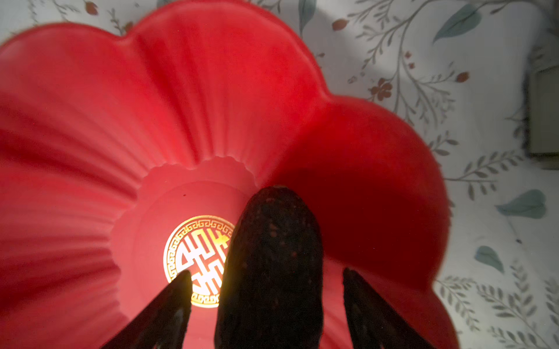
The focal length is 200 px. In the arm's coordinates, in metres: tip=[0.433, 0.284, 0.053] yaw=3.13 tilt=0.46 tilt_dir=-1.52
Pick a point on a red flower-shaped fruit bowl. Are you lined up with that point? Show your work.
Red flower-shaped fruit bowl: pixel (152, 124)
Where the gripper would land: (267, 282)
Offset right in the image ≈ -0.067 m
Offset up in the image ≈ 0.075 m
Image right, in the arm's axes = (cos(yaw), sin(yaw)) = (cos(3.13), sin(3.13)) = (-1.000, 0.012)
Image up, in the arm's axes = (-sin(yaw), cos(yaw)) = (-0.012, -1.000)
Move = offset right × image right + offset up × image up = -0.067 × (-1.000, 0.012) + 0.075 × (-0.012, -1.000) = (0.066, -0.076) m
New position = tip + move = (0.433, 0.284) + (0.066, -0.076) = (0.499, 0.208) m
Length of the move = √(0.066² + (-0.076)²) = 0.101 m
Lined up (within 0.02 m)? 0.101 ≥ 0.02, so no
